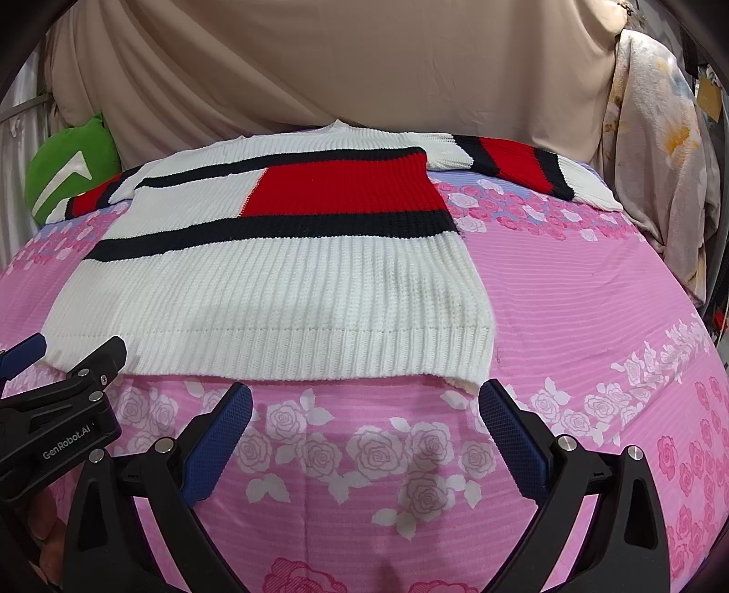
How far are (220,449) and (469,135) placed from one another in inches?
24.04

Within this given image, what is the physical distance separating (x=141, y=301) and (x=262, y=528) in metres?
0.169

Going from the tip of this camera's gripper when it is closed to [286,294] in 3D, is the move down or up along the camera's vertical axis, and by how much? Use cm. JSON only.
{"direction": "up", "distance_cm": 4.3}

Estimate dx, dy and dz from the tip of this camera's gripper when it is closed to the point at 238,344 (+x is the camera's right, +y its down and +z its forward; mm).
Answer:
(-69, -16, 11)

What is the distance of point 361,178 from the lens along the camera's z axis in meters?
0.294

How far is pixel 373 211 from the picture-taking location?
24.1cm

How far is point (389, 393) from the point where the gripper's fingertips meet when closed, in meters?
0.011

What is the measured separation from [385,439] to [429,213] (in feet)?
0.644

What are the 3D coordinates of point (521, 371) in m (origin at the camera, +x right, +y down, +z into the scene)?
(0.086, 0.036, 0.136)

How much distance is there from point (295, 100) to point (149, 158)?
39.4cm

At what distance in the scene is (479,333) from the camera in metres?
0.135

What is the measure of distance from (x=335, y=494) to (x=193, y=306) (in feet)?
0.451

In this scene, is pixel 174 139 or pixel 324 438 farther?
pixel 174 139

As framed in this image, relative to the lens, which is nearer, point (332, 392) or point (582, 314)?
point (332, 392)

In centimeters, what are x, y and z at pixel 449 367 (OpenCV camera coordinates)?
(4.0, 2.9, 12.7)

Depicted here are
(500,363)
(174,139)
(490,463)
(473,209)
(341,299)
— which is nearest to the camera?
(490,463)

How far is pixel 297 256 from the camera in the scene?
19.1 cm

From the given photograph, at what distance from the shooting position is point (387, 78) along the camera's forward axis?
37.9 centimetres

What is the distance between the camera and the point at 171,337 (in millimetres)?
139

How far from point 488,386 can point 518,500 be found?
6.1cm

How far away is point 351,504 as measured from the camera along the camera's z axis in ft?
0.304

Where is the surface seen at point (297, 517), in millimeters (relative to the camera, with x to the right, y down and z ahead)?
(-27, 84, 87)

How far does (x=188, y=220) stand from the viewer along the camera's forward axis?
235mm

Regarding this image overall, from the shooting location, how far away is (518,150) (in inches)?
15.56

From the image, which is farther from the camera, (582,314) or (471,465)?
(582,314)

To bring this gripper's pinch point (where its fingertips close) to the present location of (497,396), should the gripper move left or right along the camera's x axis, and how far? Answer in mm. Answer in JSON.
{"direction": "right", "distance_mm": 47}

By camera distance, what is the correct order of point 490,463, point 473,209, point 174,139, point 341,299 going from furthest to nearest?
point 174,139 → point 473,209 → point 341,299 → point 490,463
